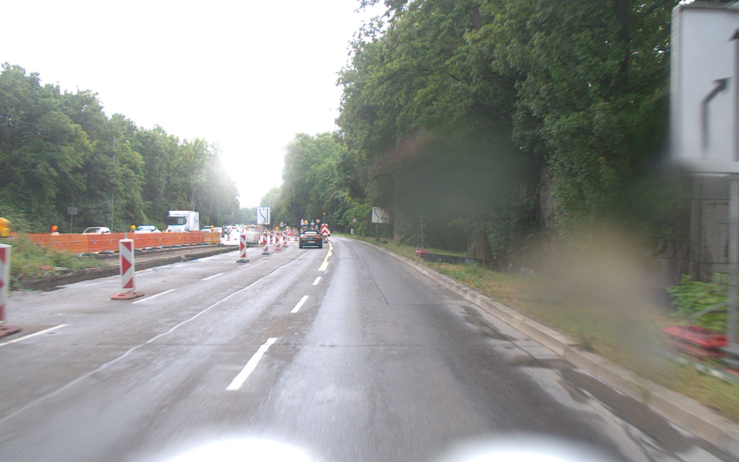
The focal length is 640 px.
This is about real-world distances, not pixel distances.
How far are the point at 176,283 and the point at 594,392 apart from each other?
548 inches

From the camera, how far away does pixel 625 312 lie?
36.5ft

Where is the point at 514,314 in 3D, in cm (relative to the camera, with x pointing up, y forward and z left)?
(-134, 1081, -244)

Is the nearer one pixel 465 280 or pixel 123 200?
pixel 465 280

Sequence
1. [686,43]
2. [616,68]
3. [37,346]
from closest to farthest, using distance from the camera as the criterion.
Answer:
[686,43] → [37,346] → [616,68]

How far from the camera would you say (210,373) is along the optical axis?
6.93 m

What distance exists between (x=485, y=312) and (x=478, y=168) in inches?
684

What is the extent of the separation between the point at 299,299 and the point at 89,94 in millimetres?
57918

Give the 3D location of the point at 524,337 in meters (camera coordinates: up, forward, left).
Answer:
(-1.49, 9.42, -2.28)

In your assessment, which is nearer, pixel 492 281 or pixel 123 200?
pixel 492 281

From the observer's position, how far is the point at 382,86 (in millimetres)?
28780

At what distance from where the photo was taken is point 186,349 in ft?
27.1

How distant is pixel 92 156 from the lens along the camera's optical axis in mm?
62494

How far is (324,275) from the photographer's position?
21427 mm

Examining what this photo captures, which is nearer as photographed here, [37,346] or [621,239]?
[37,346]

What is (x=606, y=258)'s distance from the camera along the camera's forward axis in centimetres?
1434

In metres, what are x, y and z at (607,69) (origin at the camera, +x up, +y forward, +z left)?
(3.13, 12.98, -4.83)

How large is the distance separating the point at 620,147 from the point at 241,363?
1041 cm

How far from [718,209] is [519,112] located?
244 inches

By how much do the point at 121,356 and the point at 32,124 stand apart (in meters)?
58.5

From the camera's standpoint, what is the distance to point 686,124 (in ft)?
20.2

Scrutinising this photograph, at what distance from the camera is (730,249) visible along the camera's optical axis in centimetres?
1584

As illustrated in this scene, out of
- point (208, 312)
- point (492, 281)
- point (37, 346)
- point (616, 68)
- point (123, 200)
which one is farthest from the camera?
point (123, 200)
